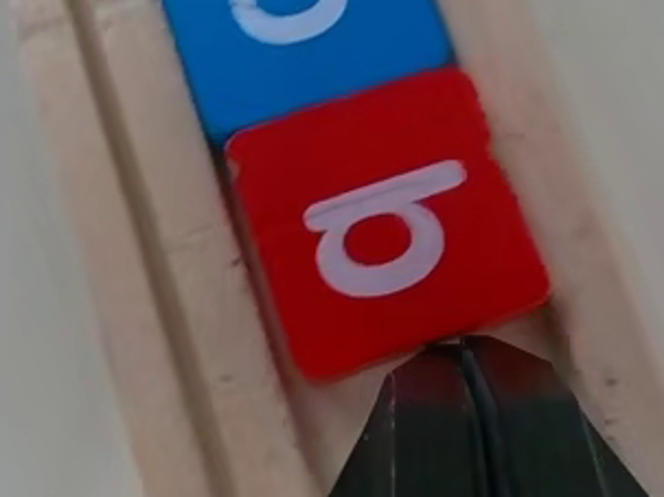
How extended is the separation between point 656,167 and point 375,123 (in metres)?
0.04

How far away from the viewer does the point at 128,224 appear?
106 millimetres

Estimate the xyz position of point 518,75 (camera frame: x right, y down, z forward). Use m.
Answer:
(0.024, -0.022, 0.112)

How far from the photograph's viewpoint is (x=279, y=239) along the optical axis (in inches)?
3.99

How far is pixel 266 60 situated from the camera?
108mm

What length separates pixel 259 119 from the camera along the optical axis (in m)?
0.10

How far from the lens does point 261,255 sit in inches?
3.97

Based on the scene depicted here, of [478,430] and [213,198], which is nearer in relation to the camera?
[478,430]

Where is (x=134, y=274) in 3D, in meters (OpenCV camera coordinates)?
(-0.023, 0.003, 0.104)

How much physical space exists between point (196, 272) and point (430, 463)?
0.147 ft

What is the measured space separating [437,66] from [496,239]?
0.02 meters

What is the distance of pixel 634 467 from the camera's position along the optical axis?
100mm

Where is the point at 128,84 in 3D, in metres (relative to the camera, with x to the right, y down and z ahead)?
(-0.025, -0.020, 0.111)

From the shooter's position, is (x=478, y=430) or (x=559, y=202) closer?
(x=478, y=430)

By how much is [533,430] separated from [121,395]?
0.05 m

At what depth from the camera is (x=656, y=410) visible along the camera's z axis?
0.333 ft

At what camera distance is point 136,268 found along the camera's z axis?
0.343ft

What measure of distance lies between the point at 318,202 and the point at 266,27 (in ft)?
0.08

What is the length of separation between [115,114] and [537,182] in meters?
0.05

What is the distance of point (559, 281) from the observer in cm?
10.5

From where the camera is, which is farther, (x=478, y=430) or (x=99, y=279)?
(x=99, y=279)
